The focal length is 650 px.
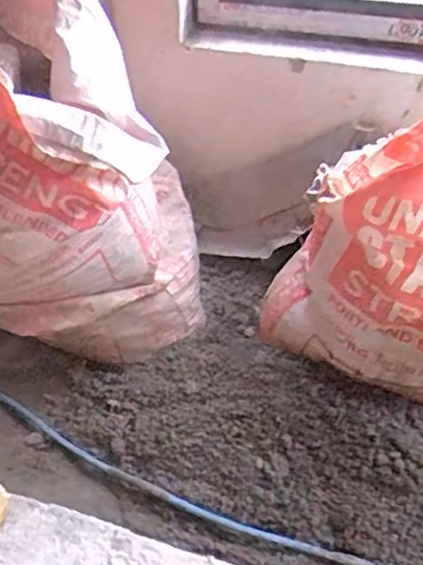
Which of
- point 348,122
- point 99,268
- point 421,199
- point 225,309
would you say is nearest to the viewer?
point 421,199

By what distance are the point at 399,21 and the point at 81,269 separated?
1.615 feet

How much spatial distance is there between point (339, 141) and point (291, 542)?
1.645 ft

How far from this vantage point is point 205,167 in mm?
999

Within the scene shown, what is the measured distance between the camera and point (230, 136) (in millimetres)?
939

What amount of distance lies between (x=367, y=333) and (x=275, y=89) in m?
0.348

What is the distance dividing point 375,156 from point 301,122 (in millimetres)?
233

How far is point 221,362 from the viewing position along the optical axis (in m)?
0.825

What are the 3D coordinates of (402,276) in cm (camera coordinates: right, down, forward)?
(19.4, -0.7, 67.1)

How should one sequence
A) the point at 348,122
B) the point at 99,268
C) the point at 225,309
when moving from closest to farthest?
1. the point at 99,268
2. the point at 348,122
3. the point at 225,309

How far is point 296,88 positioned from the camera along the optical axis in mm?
844

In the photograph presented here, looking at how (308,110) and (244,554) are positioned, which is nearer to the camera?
(244,554)

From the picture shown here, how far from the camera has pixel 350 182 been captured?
0.697 m

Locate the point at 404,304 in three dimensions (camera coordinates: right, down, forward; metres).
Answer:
(0.198, 0.022, 0.679)

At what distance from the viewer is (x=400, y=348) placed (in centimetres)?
71.9

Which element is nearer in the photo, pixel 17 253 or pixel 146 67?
pixel 17 253

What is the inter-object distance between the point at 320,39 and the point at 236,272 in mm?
347

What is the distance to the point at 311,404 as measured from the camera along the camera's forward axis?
2.448ft

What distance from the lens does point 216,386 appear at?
78.9 cm

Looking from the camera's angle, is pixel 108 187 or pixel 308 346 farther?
pixel 308 346

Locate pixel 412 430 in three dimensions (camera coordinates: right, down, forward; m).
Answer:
(0.223, 0.164, 0.742)

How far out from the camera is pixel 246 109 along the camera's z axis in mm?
887

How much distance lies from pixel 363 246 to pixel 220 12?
40.2cm
